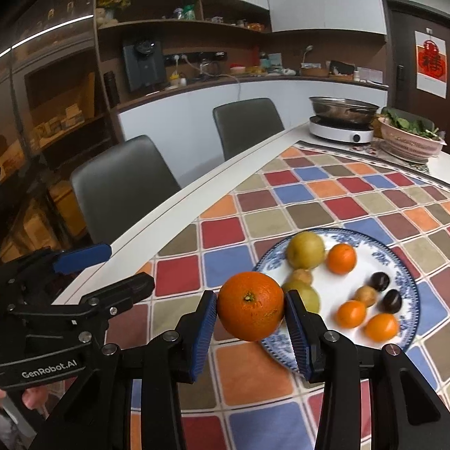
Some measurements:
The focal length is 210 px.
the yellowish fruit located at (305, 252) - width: 48 mm
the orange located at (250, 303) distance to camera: 107 mm
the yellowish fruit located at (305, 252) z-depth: 245 mm
